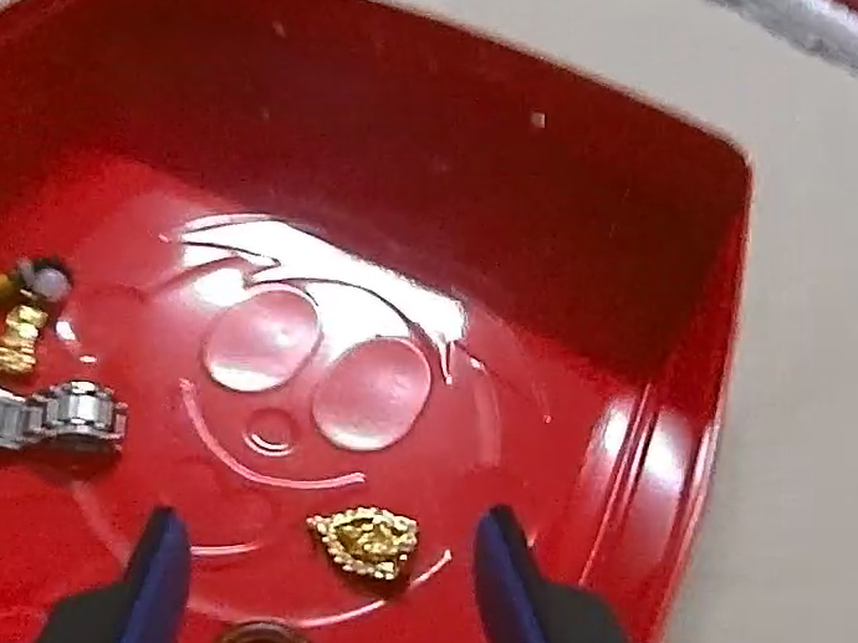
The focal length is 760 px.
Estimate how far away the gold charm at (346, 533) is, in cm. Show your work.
Real size ≈ 2.9 cm
Endpoints: (306, 520), (411, 555)
Apparent size = sqrt((411 - 306)^2 + (555 - 520)^2) = 111 px
Distance = focal length * real size / apparent size = 760 * 2.9 / 111 = 19.9 cm
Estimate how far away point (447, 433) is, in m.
0.219
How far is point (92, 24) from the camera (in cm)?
26.8
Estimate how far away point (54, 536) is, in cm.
18.8
